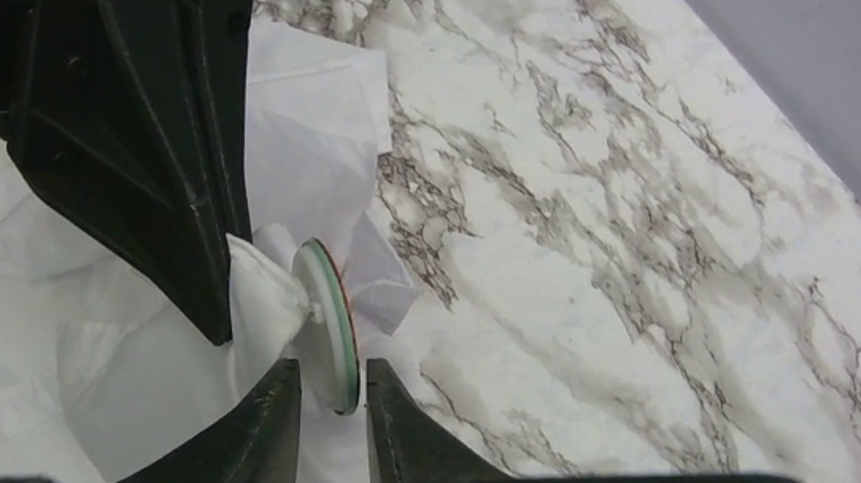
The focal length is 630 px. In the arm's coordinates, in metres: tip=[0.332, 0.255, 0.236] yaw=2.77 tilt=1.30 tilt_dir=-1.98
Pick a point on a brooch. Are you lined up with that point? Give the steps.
Brooch: at (329, 324)
Going straight down, the gripper lands at: (328, 389)
Offset right in the image ~ -0.001 m
Offset up in the image ~ 0.014 m
Image right, in the arm's axes = (cos(yaw), sin(yaw)) = (cos(2.77), sin(2.77)) = (-0.932, 0.363)
Image up, in the arm's axes = (-sin(yaw), cos(yaw)) = (-0.363, -0.932)
Move = offset right * image right + offset up * image up = -0.001 * (-0.932, 0.363) + 0.014 * (-0.363, -0.932) = (-0.004, -0.013) m
New position = tip + move = (0.332, 0.255) + (-0.004, -0.013) = (0.328, 0.242) m
Distance to move = sqrt((-0.004)**2 + (-0.013)**2) = 0.014 m
Lined up (within 0.02 m)? 0.014 < 0.02, so yes
